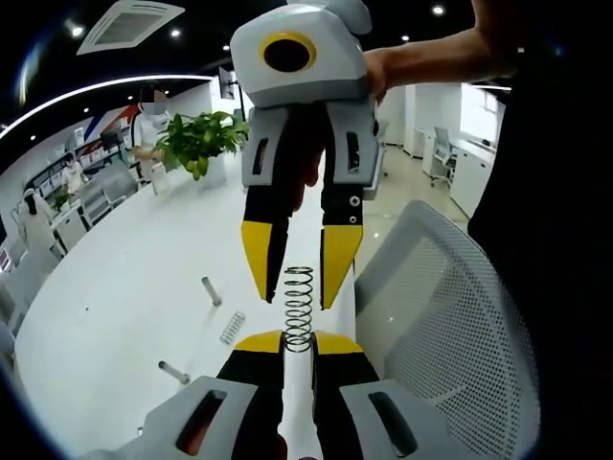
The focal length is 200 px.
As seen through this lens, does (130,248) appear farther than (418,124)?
No

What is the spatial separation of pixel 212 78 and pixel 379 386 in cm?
669.7

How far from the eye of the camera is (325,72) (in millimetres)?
81

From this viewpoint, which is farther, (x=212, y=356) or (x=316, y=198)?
(x=316, y=198)

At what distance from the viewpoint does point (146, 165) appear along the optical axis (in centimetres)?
107.7

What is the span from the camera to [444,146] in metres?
2.204

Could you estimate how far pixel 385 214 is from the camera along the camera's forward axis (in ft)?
6.757

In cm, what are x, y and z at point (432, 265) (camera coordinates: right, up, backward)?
(15.3, -3.1, -19.9)

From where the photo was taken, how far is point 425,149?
9.184 ft

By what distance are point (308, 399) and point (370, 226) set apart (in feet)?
6.148

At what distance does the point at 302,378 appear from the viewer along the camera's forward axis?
0.204 metres

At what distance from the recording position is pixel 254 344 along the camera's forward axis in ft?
0.278

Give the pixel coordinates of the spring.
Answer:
[299,307]

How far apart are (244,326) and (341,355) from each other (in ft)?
0.752

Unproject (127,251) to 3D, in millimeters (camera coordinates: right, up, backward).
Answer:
(-513, -37, -435)

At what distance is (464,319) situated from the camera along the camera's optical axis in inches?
5.45

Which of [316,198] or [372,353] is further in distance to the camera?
[316,198]

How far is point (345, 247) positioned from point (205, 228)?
1.578ft
